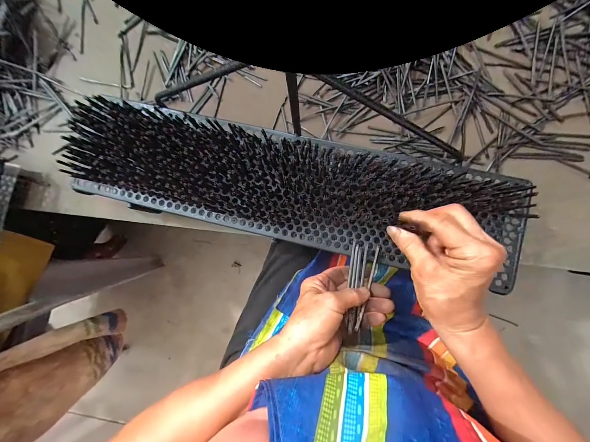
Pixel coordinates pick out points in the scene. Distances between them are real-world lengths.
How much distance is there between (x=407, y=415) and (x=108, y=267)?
0.91 meters

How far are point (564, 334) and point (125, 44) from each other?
1.50 m

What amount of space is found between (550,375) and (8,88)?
1.63 metres

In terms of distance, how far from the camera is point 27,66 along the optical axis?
17.32 inches

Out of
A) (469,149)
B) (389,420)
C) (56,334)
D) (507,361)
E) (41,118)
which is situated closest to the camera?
(389,420)

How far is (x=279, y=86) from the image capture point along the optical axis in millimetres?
431

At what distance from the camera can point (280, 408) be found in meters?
0.19

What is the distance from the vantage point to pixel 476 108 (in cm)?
41.2

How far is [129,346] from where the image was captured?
0.91 metres

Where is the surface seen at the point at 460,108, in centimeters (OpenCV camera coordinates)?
(26.9, -18.3, 40.7)

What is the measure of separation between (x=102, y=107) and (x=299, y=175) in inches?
10.83

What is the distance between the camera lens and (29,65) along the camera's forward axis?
442 millimetres

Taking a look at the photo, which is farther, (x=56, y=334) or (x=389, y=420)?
(x=56, y=334)

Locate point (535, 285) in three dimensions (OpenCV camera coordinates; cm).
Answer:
(84.5, 22.7, 88.1)

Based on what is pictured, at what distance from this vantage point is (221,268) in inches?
38.26

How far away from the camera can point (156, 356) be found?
0.94 m

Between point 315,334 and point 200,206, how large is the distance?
0.736 ft

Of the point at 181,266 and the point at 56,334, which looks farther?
the point at 181,266

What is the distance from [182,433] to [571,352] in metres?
1.26

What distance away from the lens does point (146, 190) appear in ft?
1.14

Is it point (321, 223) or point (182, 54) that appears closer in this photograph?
point (321, 223)

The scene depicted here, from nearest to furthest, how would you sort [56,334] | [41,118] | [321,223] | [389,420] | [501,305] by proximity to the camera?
[389,420], [321,223], [41,118], [56,334], [501,305]

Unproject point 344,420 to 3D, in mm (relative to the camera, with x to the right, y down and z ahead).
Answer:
(37, 152, 191)
